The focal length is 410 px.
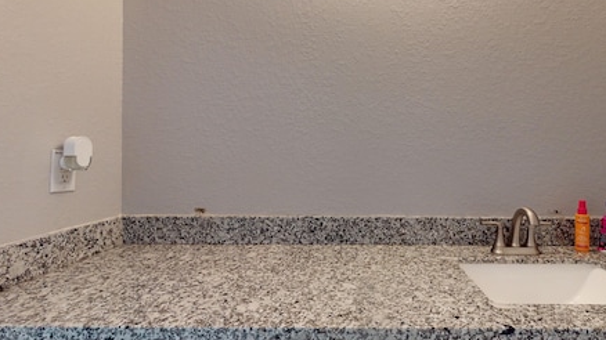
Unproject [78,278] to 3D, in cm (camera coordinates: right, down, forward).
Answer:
(-51, 25, 104)

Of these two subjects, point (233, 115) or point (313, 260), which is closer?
point (313, 260)

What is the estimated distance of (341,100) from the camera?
1.29 meters

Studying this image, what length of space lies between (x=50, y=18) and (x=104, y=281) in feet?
2.17

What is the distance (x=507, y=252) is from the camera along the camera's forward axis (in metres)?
1.13

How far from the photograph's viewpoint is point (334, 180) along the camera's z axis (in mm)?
1306

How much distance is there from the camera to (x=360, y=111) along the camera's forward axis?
4.21 ft

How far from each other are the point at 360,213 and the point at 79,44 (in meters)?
0.93

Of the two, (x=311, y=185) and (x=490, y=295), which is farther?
(x=311, y=185)

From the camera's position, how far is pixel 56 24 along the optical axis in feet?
3.67

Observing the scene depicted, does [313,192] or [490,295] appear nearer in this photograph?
[490,295]

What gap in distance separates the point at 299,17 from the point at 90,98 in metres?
0.66

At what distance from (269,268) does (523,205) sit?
2.62ft

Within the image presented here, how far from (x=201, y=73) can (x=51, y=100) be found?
41cm

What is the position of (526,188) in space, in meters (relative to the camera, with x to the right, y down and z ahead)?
(0.70, 0.06, 1.21)

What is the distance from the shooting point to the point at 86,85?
48.8 inches

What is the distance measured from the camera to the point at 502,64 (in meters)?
1.21

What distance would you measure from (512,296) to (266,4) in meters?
1.14

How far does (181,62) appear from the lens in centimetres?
136

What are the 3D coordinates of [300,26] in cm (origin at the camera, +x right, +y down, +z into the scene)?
(0, -46, 130)

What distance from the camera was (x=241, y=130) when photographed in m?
1.34
